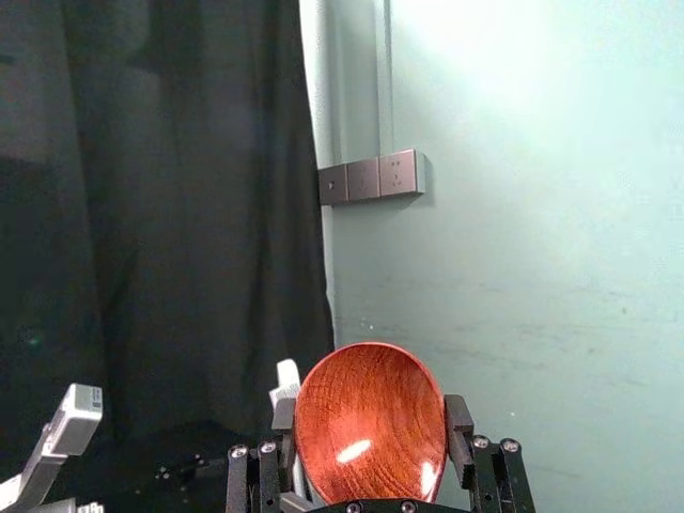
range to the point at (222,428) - 861 millimeters
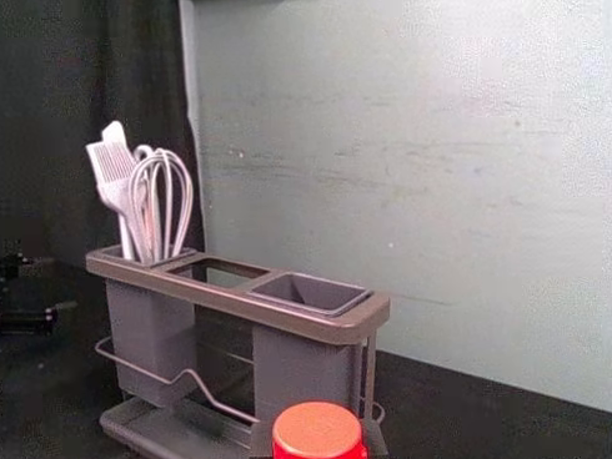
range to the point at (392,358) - 544 millimeters
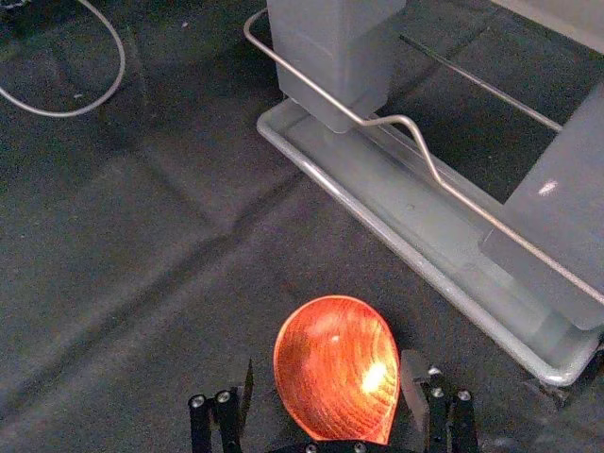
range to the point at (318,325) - 192 millimeters
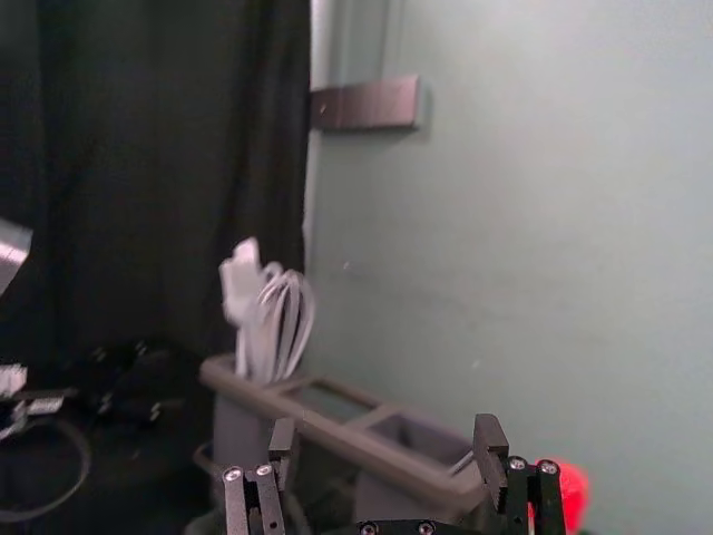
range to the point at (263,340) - 357 millimeters
